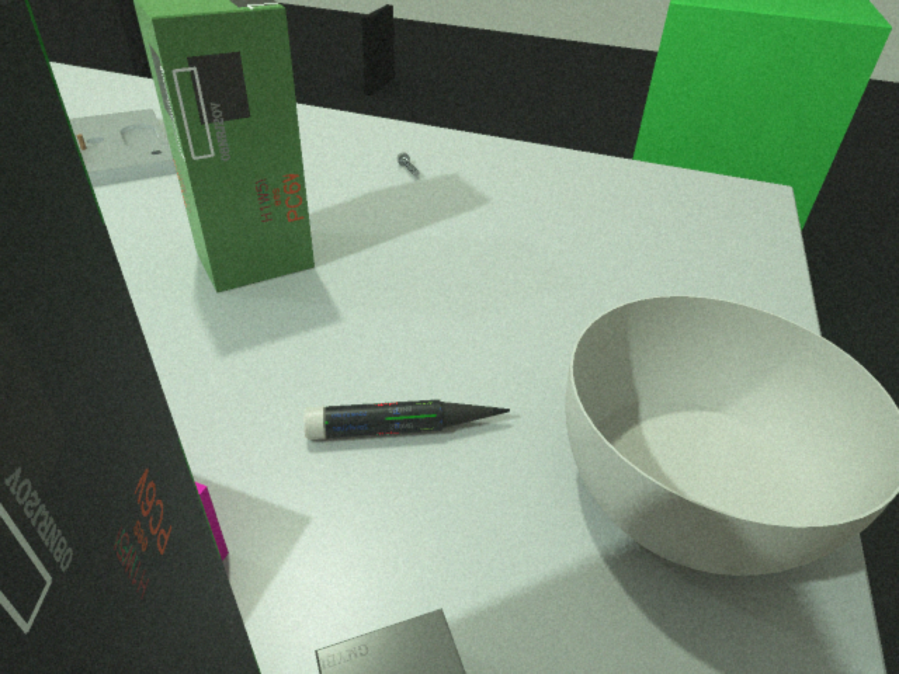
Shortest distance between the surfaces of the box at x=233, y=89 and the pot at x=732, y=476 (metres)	0.202
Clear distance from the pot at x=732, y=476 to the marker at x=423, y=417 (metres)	0.033
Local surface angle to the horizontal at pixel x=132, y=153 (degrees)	5
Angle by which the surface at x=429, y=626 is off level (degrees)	0
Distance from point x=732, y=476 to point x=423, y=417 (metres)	0.150
